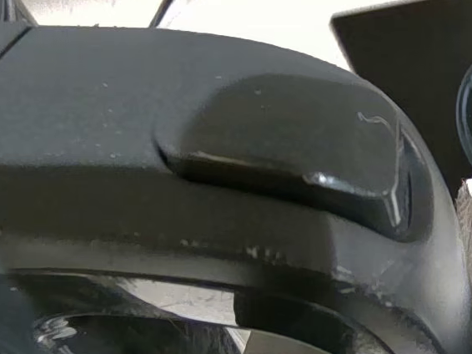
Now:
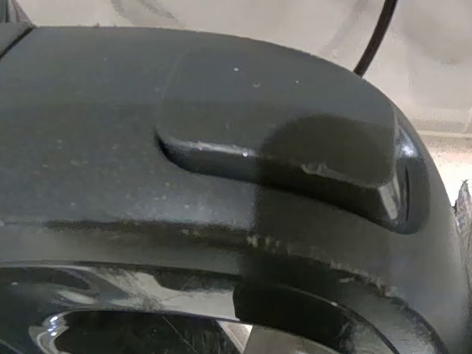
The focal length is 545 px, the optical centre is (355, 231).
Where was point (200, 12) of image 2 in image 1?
out of view
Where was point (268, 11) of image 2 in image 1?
out of view
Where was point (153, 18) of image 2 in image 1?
out of view
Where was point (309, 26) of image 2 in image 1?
out of view
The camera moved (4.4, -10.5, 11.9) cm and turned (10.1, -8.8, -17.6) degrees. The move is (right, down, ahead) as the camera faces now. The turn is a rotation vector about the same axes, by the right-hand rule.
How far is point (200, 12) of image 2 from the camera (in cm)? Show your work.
In image 1: out of view, so can't triangulate
Depth by eye ≈ 30.6 cm
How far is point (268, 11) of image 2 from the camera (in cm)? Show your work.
In image 1: out of view, so can't triangulate
Depth by eye ≈ 30.7 cm
